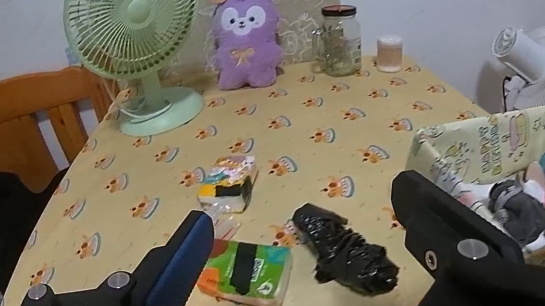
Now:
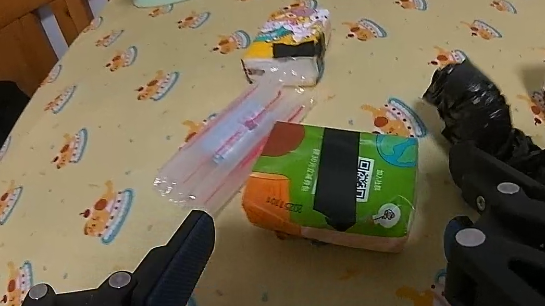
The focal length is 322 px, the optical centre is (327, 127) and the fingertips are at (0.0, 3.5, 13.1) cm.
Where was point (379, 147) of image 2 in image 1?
[267, 252]
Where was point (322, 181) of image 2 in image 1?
[235, 271]
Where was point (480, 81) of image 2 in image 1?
[315, 215]
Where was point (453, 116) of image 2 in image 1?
[308, 234]
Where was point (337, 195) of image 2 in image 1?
[242, 278]
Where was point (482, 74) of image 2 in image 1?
[321, 209]
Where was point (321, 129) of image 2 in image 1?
[237, 243]
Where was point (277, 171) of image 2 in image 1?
[213, 265]
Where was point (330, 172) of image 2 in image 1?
[240, 266]
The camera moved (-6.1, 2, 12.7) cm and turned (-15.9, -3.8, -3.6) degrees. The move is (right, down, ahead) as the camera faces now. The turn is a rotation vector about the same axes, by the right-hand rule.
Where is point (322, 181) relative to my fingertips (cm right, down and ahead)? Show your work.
In image 1: (235, 271)
Lens distortion: too large to triangulate
Estimated depth ~ 13.6 cm
Right of the camera = (x - centre x) * depth / focal length = (322 - 327) * 13.6 / 322 = -0.2 cm
Down from the camera = (y - centre y) * depth / focal length = (181 - 127) * 13.6 / 322 = 2.3 cm
Offset = (right, down, depth) - fingertips = (-0.2, 2.3, 13.6) - (0.0, 3.5, 13.1) = (-0.2, -1.2, 0.5) cm
Between the fingers? maybe
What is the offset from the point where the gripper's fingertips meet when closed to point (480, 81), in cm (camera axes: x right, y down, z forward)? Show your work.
In image 1: (315, 215)
Lens distortion: too large to triangulate
Estimated depth ~ 13.8 cm
Right of the camera ~ 7.2 cm
Down from the camera ~ -2.2 cm
Offset = (right, down, depth) - fingertips = (7.2, -2.2, 13.8) - (0.0, 3.5, 13.1) = (7.2, -5.7, 0.7) cm
Between the fingers? no
